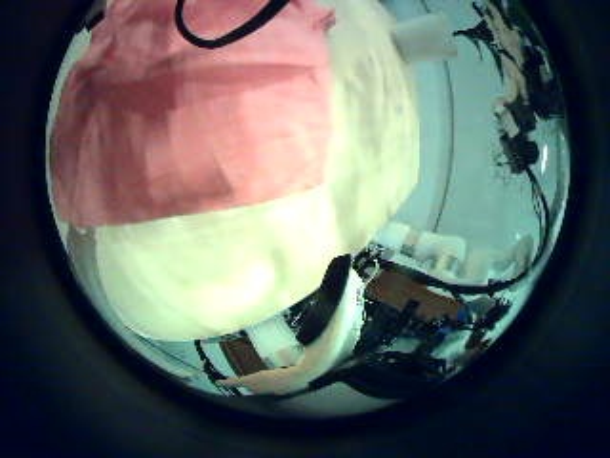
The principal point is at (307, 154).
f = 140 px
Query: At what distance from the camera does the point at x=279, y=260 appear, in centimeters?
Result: About 17.8 cm.
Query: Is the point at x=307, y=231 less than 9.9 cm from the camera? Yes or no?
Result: No.
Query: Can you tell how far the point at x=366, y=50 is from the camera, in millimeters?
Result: About 263 mm.
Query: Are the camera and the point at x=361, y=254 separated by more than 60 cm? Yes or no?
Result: No.
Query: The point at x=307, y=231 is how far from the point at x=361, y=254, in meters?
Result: About 0.366 m.
